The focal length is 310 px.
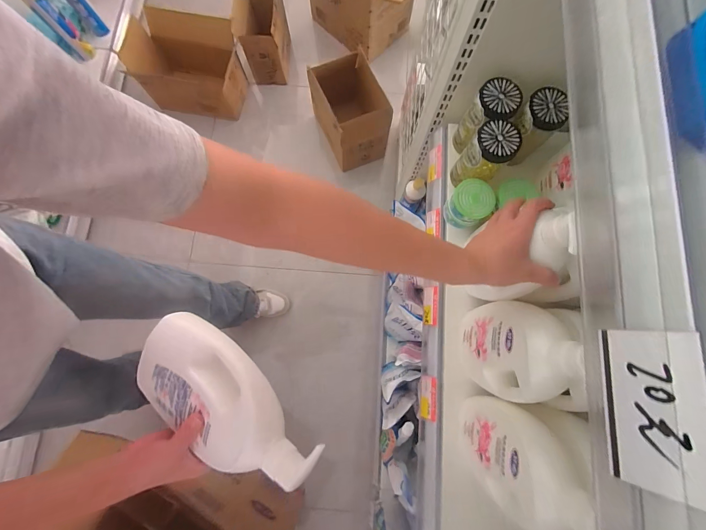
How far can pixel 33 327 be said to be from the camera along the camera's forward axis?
22.5 centimetres

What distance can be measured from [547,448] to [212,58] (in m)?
1.631

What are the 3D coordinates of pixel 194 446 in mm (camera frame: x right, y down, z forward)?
(-181, 208, 359)

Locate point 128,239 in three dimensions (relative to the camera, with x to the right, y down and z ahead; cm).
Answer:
(-71.8, -8.3, 100.2)

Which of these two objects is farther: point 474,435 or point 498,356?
point 474,435

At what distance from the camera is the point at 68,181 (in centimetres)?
15.8

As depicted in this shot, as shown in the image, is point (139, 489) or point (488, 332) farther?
point (488, 332)

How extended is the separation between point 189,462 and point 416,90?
1.099 meters

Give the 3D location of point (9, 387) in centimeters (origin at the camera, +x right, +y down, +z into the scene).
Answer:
(-26.6, 9.5, 24.2)

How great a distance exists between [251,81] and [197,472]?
1.466 metres

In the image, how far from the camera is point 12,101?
0.135m

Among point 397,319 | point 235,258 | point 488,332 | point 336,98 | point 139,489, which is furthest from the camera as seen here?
point 336,98

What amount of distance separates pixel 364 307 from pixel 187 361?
0.915 metres

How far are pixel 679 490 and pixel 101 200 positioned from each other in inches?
12.17

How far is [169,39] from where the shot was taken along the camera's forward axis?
1.267 meters

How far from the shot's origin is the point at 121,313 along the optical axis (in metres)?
0.644

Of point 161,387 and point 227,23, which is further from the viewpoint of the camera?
point 227,23

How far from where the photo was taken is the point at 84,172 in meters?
0.160

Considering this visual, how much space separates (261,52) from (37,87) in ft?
4.338

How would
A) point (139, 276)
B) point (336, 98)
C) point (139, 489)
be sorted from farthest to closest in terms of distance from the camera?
point (336, 98) > point (139, 276) > point (139, 489)

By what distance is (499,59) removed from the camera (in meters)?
0.597

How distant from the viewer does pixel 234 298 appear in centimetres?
106.4

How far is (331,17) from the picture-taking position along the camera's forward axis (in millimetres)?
1329
